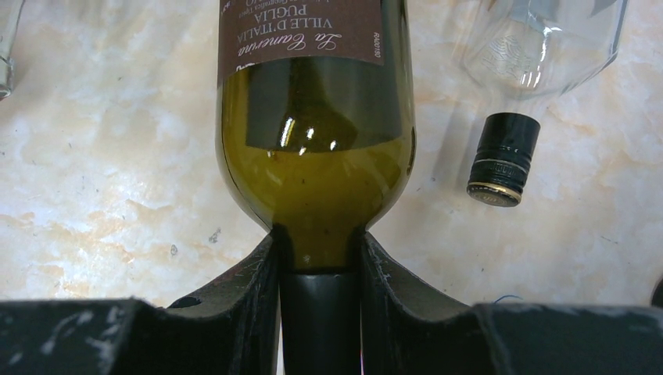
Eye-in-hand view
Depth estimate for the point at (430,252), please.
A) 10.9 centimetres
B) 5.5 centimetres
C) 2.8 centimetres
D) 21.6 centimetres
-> D
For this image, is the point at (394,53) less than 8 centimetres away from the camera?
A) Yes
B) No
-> B
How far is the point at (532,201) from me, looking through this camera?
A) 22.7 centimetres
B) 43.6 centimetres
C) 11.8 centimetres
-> A
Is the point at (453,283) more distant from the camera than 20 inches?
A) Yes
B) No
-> B
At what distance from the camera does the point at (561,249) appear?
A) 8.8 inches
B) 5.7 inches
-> A
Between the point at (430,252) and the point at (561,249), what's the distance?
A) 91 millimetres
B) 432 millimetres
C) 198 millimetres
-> A
